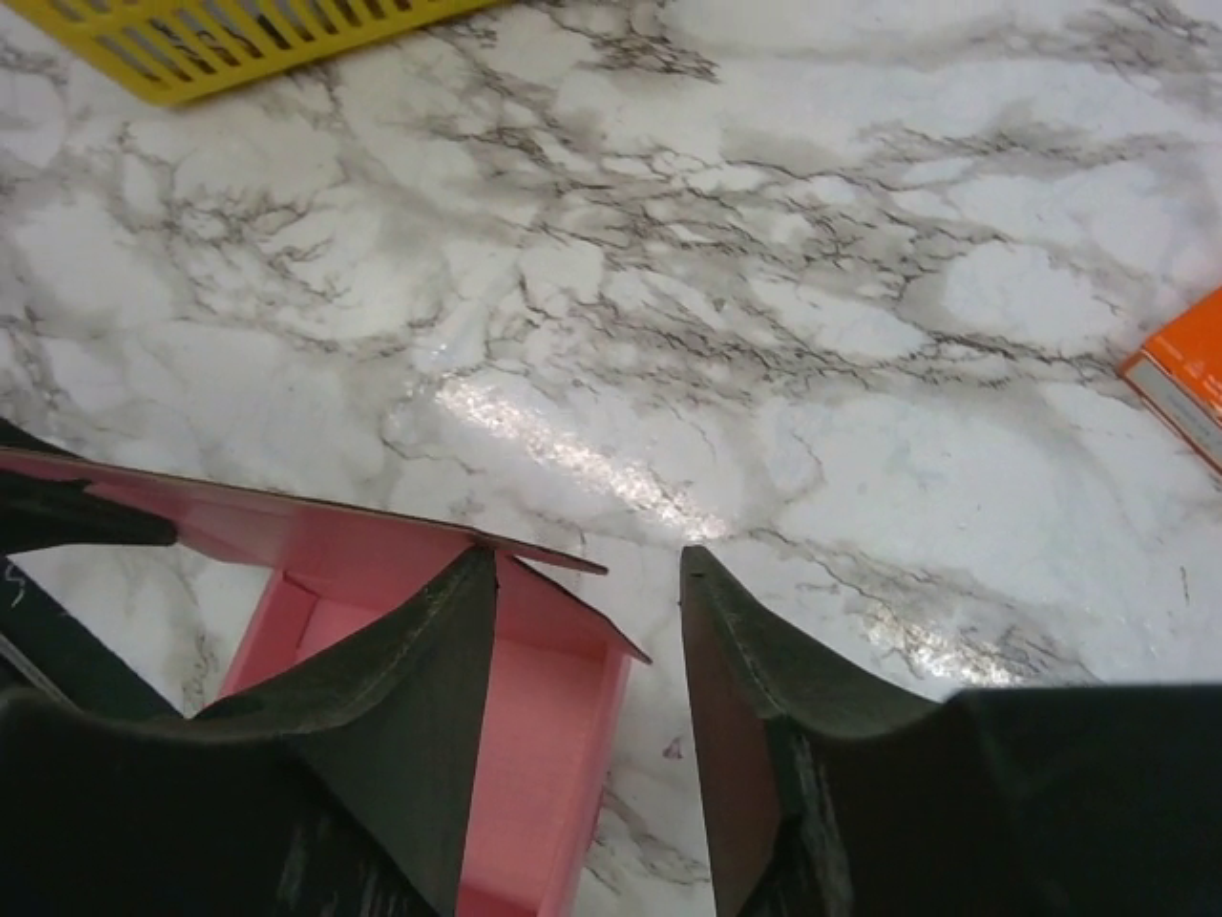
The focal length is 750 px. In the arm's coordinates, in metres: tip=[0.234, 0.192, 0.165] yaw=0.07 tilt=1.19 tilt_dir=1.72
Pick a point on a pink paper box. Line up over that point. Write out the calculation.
Pink paper box: pixel (583, 663)
Where the gripper would land: (677, 628)
Error right in the picture ≈ -0.027 m
Error up in the picture ≈ -0.015 m
Picture right, in the arm's axes = (cos(yaw), sin(yaw)) = (cos(0.07), sin(0.07)) = (0.998, 0.070)
Picture up, in the arm's axes = (-sin(yaw), cos(yaw)) = (-0.070, 0.998)
Move = error right × picture right + error up × picture up = -0.027 × (0.998, 0.070) + (-0.015) × (-0.070, 0.998) = (-0.026, -0.017) m
Target = tip + move = (0.234, 0.192) + (-0.026, -0.017) = (0.208, 0.175) m
Length of the move = √((-0.026)² + (-0.017)²) = 0.031 m
Already lined up (within 0.02 m)? 0.031 ≥ 0.02, so no
